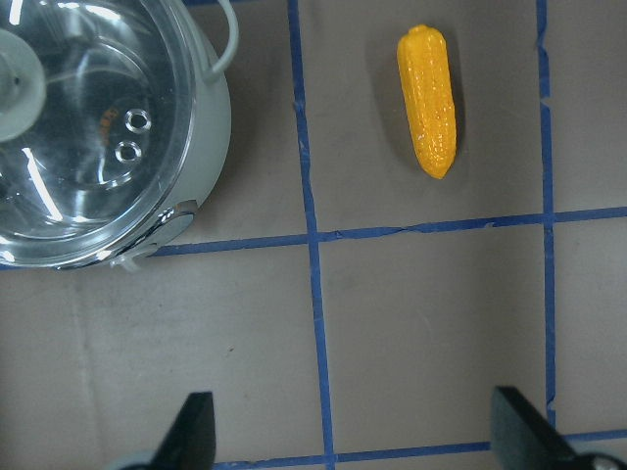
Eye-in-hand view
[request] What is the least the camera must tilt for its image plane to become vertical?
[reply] 83 degrees.
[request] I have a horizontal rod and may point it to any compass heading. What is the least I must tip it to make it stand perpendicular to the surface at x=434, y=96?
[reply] 88 degrees.
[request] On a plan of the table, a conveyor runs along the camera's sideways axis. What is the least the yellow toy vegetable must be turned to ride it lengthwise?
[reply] 81 degrees.
